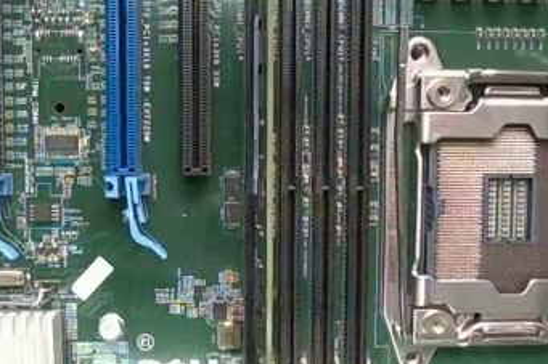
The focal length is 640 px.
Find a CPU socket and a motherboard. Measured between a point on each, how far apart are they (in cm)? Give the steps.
CPU socket: pixel (507, 159), depth ≈ 19.2 cm
Motherboard: pixel (132, 106), depth ≈ 18.1 cm
Difference in the image plane ≈ 11.3 cm
Depth difference = 19.2 - 18.1 = 1.1 cm
Straight-line distance = √(difference in the image plane² + depth difference²) = √(11.3² + 1.1²) = 11.4 cm
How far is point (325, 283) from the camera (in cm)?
19.3
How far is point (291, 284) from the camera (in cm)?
19.2
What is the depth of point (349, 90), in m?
0.19
